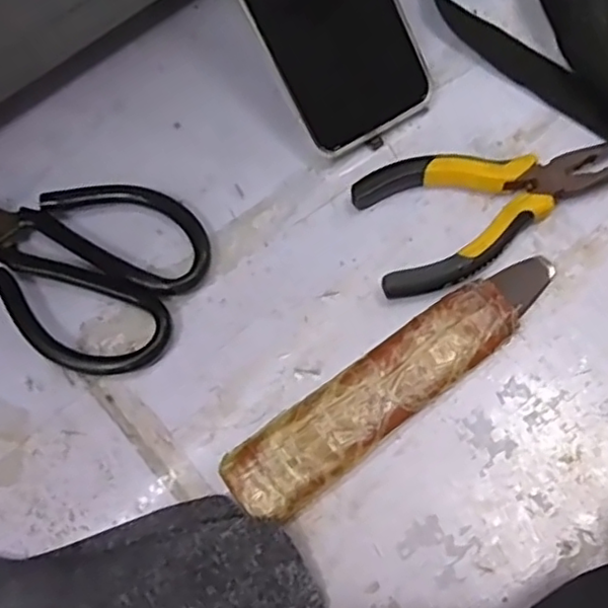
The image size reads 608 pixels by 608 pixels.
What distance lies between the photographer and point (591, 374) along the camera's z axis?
306 mm

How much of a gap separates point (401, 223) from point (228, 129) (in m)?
0.11

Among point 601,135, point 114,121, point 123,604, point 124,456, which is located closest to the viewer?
point 123,604

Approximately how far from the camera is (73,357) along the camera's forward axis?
33.0 centimetres

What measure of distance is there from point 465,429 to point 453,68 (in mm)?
209

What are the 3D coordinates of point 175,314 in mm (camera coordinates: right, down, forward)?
(-64, 7, 345)

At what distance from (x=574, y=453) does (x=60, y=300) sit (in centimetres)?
27.2

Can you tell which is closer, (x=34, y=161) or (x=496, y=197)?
(x=496, y=197)

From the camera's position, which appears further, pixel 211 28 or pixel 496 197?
pixel 211 28

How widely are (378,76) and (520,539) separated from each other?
9.85 inches

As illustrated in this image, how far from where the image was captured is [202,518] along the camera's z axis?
0.984ft

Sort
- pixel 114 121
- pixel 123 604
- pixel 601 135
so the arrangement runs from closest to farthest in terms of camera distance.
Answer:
pixel 123 604
pixel 601 135
pixel 114 121

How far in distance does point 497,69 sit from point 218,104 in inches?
6.28

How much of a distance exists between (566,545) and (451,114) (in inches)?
9.49

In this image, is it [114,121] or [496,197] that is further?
[114,121]

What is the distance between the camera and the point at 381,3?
1.161 ft

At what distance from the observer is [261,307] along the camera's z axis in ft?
1.12

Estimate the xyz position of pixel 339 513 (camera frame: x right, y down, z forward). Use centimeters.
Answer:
(1.8, 10.1, 29.9)

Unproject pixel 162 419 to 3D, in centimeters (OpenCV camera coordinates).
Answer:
(-6.9, 5.9, 32.7)

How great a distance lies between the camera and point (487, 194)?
34.9 centimetres

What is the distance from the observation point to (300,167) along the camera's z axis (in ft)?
1.21

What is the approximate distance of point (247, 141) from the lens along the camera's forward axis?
1.240 ft

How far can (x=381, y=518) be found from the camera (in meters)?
0.30
